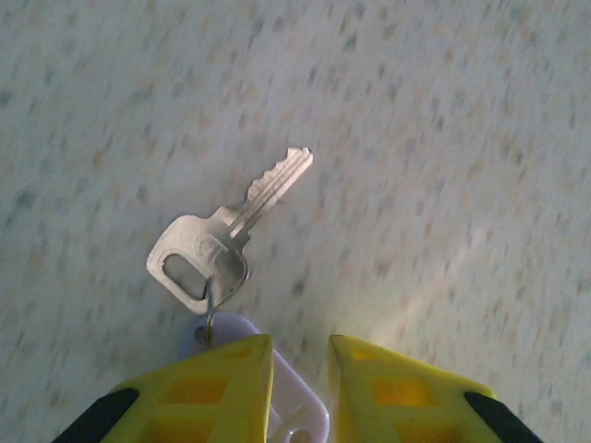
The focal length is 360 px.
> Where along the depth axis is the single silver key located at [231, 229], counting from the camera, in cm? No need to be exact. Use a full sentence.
Along the camera's viewing axis, the single silver key located at [231, 229] is 10 cm out.
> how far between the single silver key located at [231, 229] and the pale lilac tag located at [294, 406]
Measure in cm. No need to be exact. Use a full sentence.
From the single silver key located at [231, 229] to the pale lilac tag located at [294, 406] it is 5 cm.
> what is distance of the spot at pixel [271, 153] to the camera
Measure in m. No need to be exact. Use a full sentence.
The spot at pixel [271, 153] is at a depth of 0.10 m.
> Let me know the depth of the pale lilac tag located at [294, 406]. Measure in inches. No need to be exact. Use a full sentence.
Relative to the camera, the pale lilac tag located at [294, 406] sits at a depth of 4 in.
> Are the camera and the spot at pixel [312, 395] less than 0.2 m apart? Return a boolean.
true
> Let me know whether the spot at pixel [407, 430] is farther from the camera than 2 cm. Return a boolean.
true
